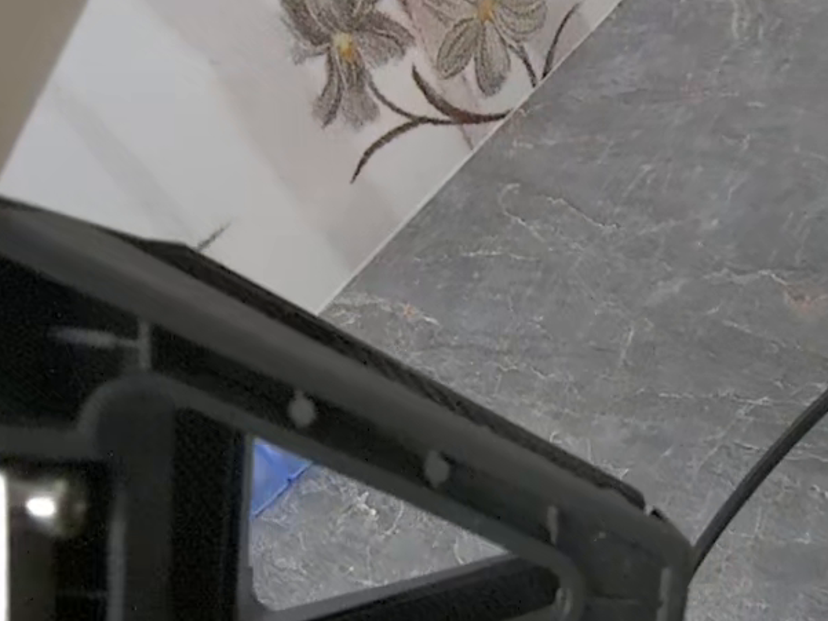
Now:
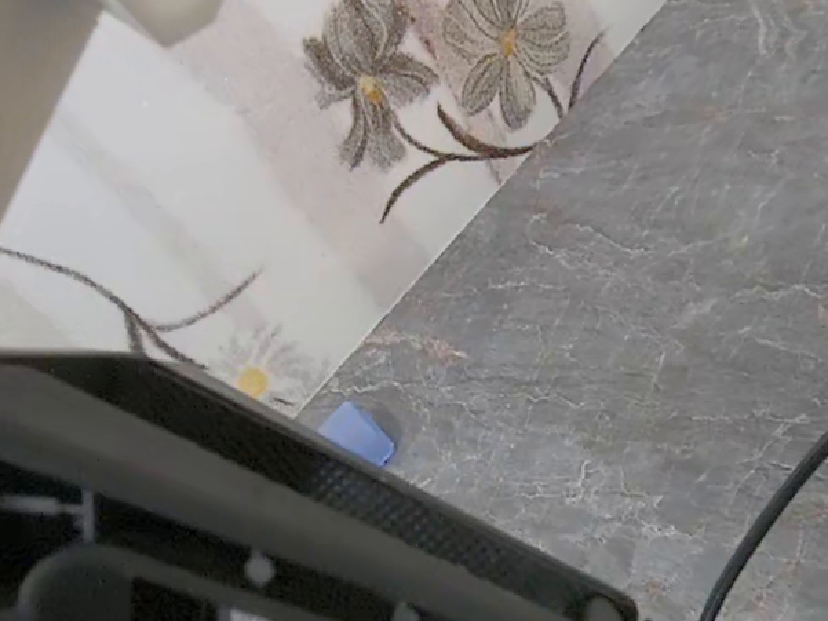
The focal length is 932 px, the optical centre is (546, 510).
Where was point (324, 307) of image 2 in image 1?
[292, 264]
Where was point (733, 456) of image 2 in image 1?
[697, 433]
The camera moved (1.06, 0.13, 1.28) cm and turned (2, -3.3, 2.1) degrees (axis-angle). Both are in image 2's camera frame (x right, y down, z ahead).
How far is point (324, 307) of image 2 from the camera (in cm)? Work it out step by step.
In image 1: (292, 264)
Lens distortion: small, but non-square pixels can throw off triangulation
Estimated depth ≈ 65.3 cm
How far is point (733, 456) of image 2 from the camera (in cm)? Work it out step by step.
In image 1: (697, 433)
Lens distortion: small
Without the rotation = (697, 433) rotated by (-2, 3.3, -2.1) degrees = (750, 458)
Disparity in x = 750 - 733 = 17 px
Pixels from centre = 750 - 546 = 204 px
Depth = (focal length * move right - pixels from centre * move ahead) / disparity = (932 * 1.06 - 204 * 1.28) / 17 = (987.92 - 261.12) / 17 = 726.8 / 17 = 42.8 cm
